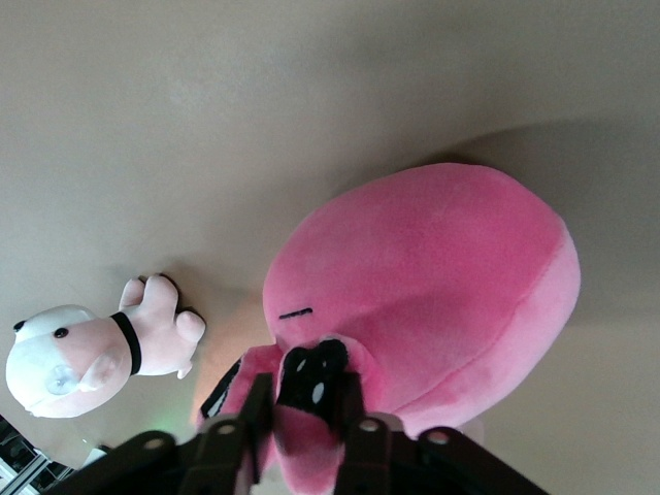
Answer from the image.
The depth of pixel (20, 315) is 766 millimetres.
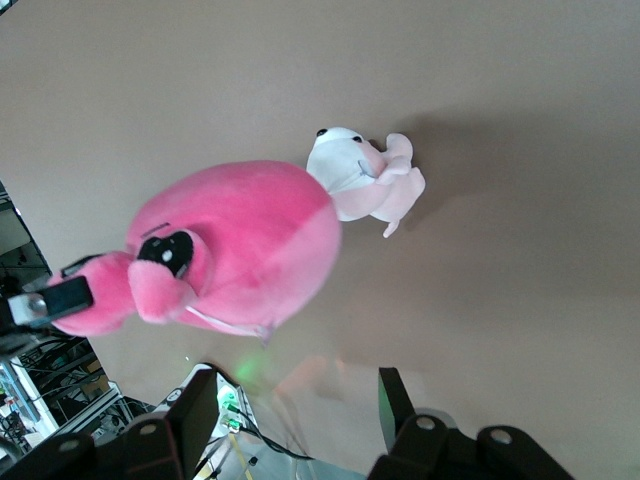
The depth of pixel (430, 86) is 501 millimetres.
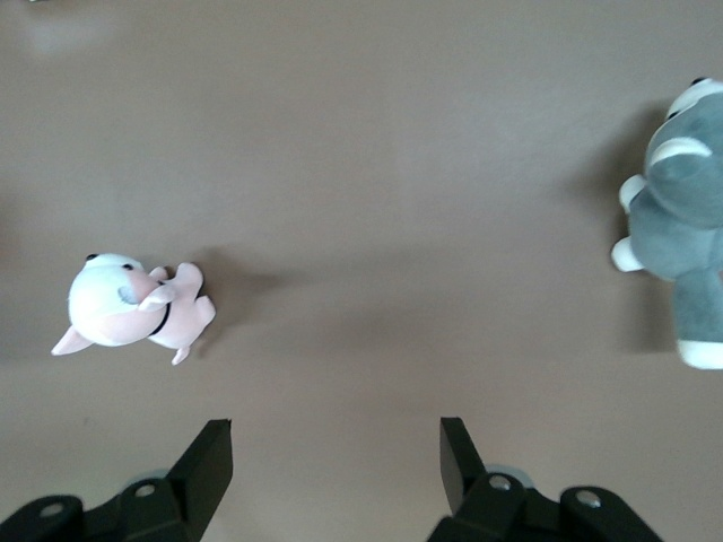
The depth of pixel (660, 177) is 380 millimetres.
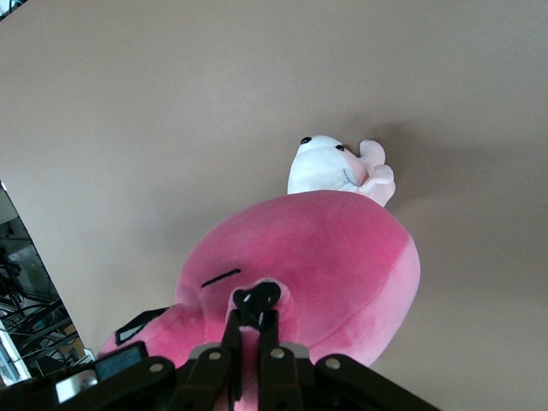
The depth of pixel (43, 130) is 937 millimetres.
